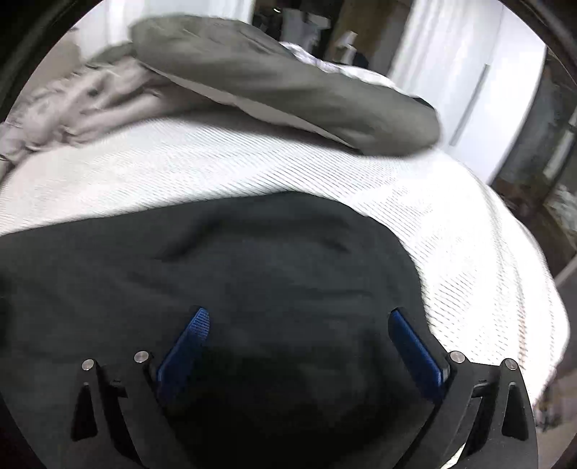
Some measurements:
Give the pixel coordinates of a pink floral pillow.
This image doesn't seem to have a pink floral pillow in it.

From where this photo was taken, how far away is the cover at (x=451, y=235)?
Around 10.8 inches.

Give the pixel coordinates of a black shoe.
There isn't a black shoe in this view.

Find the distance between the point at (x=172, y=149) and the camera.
About 11.1 inches.

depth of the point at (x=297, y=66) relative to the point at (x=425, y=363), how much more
The point at (x=297, y=66) is farther by 8.7 inches.

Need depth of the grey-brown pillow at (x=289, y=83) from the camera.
I'd estimate 11.6 inches.

